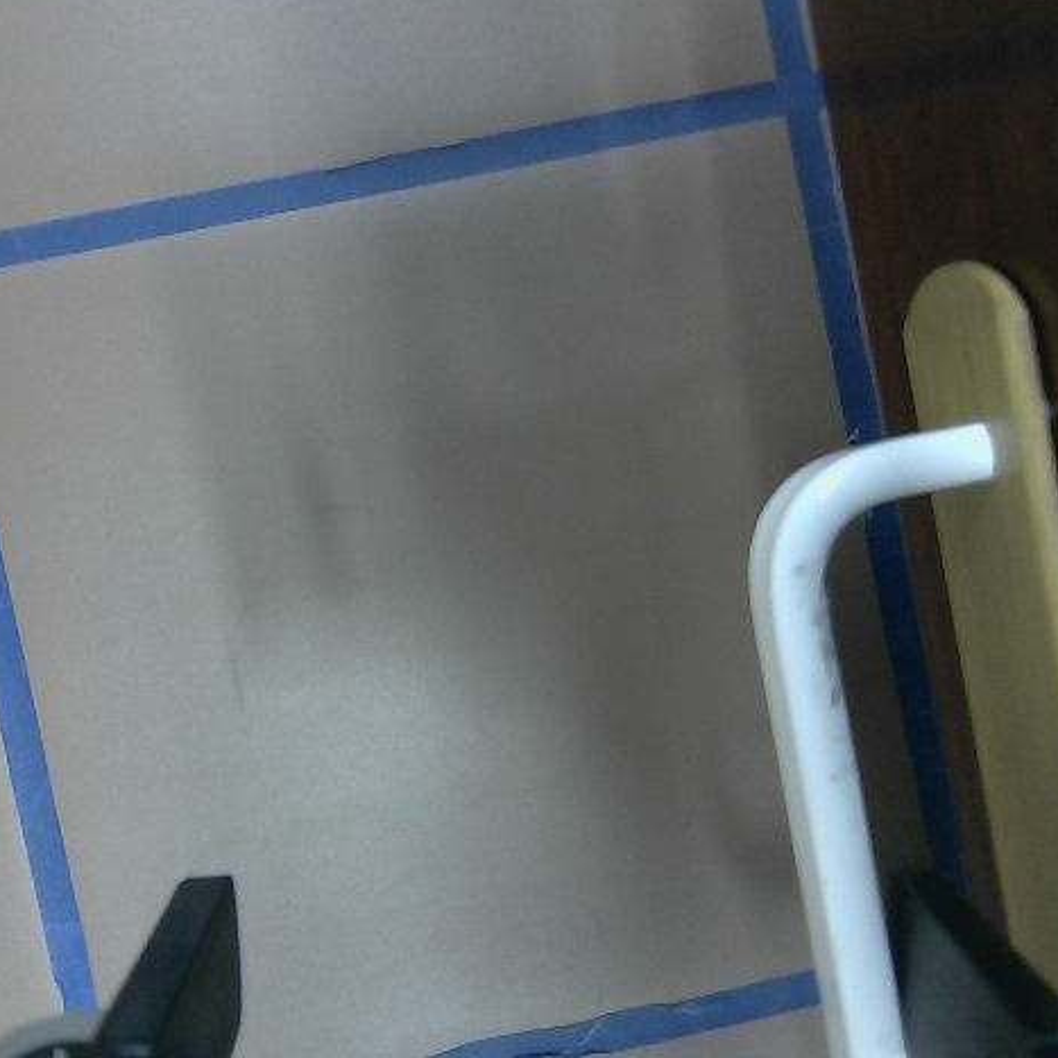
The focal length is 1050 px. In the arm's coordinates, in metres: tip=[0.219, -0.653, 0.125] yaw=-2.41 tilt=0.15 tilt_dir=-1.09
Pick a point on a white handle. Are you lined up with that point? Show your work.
White handle: pixel (798, 526)
Spot straight below the gripper: (503, 744)
Offset right in the image ≈ 0.043 m
Offset up in the image ≈ 0.055 m
Image right, in the arm's axes = (cos(yaw), sin(yaw)) = (cos(-2.41), sin(-2.41)) = (-0.744, -0.668)
Image up, in the arm's axes = (-sin(yaw), cos(yaw)) = (0.668, -0.744)
Move = offset right · image right + offset up · image up = 0.043 · (-0.744, -0.668) + 0.055 · (0.668, -0.744) = (0.005, -0.070) m
Target = tip + move = (0.219, -0.653) + (0.005, -0.070) = (0.224, -0.723) m
Length of the move = √(0.005² + (-0.070)²) = 0.070 m
Lined up (within 0.02 m)? 0.070 ≥ 0.02, so no
